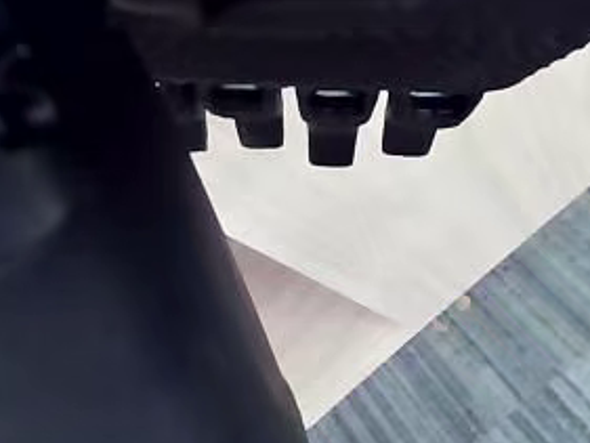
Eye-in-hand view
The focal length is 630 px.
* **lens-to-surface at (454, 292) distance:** 26 inches.
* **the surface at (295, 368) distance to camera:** 27 inches.
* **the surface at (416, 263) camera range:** 24 inches.
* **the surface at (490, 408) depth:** 24 inches.
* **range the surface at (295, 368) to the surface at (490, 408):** 8 inches.
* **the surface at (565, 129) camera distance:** 23 inches.
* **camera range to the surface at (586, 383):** 23 inches.
